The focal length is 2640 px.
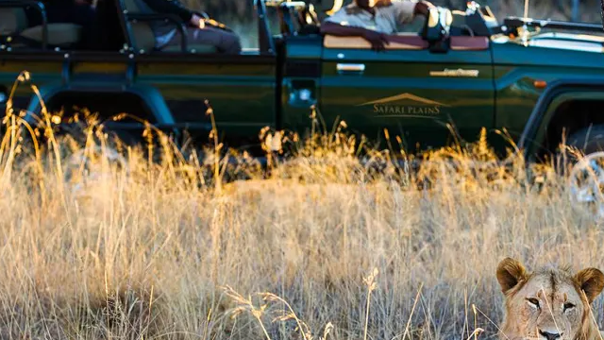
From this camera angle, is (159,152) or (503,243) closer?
(503,243)

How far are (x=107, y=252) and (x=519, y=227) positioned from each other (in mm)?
2559

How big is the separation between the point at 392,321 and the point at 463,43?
475 cm

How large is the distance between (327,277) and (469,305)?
112cm

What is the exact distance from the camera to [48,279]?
38.4ft

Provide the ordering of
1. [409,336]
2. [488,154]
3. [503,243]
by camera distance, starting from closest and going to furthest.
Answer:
[409,336], [503,243], [488,154]

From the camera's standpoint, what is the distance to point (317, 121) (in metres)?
15.7

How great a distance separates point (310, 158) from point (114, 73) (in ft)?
4.73

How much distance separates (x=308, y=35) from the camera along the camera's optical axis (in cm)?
1615

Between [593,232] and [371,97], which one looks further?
[371,97]

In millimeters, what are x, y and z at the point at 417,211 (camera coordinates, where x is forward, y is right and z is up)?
(14531, 637, -226)

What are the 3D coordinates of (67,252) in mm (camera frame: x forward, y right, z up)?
(12551, -1114, -392)

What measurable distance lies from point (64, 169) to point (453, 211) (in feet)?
9.66

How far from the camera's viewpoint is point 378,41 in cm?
1563

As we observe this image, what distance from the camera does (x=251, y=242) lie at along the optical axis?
12.5m

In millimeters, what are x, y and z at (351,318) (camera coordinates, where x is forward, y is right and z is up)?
(11174, 210, -629)

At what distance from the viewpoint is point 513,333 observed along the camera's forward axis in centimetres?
826

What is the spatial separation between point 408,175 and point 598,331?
681cm

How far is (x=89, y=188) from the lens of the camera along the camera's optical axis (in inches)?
594

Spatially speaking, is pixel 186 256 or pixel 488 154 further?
pixel 488 154

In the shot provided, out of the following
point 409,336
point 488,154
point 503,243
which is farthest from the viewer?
point 488,154

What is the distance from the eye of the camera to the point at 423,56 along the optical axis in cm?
1563

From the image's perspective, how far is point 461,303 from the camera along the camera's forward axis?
449 inches
